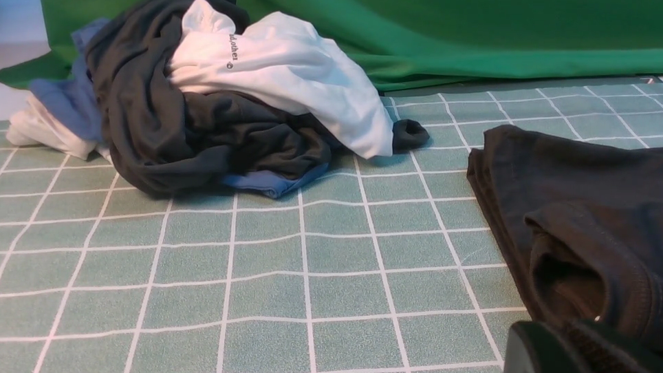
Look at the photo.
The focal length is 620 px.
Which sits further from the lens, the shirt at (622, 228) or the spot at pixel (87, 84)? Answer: The spot at pixel (87, 84) is further.
